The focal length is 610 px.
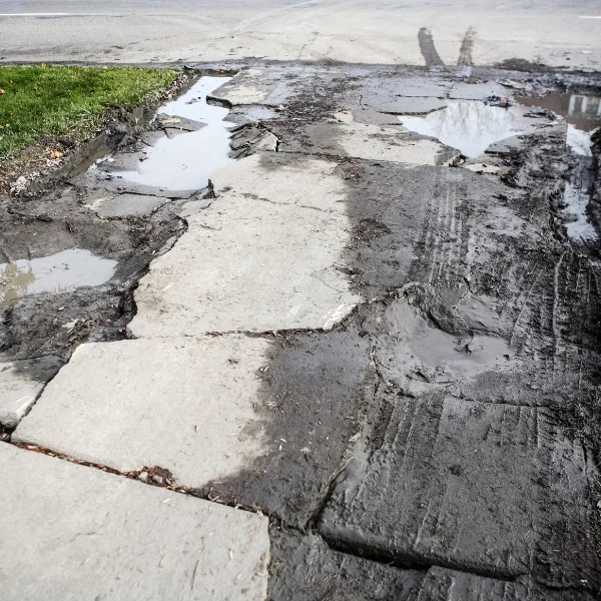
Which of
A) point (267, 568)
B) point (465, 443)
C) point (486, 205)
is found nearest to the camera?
point (267, 568)

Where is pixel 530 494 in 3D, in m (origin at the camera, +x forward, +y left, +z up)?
(2.50, -0.95, -0.80)

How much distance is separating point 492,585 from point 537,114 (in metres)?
6.16

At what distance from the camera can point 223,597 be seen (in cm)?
212

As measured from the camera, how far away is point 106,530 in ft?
7.62

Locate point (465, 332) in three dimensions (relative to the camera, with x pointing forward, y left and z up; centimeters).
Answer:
(358, -97, -19)

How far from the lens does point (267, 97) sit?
7.57m

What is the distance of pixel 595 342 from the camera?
3.41 metres

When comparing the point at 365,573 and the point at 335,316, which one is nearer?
the point at 365,573

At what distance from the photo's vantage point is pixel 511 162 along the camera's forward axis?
5711mm

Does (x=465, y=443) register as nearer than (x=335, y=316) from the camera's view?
Yes

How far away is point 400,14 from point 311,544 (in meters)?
11.8

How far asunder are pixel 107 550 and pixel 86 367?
112 cm

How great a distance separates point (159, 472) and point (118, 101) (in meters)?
5.68

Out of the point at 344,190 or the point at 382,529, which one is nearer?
the point at 382,529

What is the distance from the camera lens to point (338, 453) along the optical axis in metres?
2.68

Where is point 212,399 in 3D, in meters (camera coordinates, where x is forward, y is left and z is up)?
(2.94, 0.43, -0.48)

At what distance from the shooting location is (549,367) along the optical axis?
323 cm

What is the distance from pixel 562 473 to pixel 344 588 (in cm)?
109

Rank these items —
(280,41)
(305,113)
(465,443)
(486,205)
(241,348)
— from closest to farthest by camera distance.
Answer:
(465,443), (241,348), (486,205), (305,113), (280,41)

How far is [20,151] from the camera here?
5.79 meters

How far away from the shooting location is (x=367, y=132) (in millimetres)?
6359

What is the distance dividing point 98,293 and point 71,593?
2.15 meters
